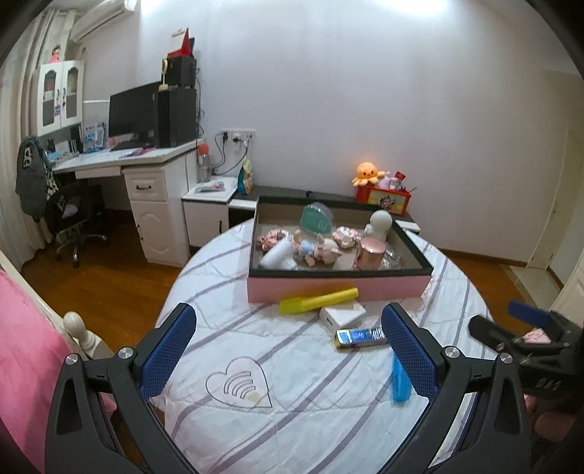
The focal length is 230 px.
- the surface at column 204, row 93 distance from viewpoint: 121.2 centimetres
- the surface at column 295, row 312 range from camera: 27.8 centimetres
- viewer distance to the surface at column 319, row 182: 150.4 centimetres
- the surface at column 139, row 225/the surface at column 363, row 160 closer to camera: the surface at column 139, row 225
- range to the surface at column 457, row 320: 26.8 centimetres
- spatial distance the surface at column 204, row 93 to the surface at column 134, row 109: 53.0 centimetres
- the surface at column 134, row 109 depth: 110.9 centimetres
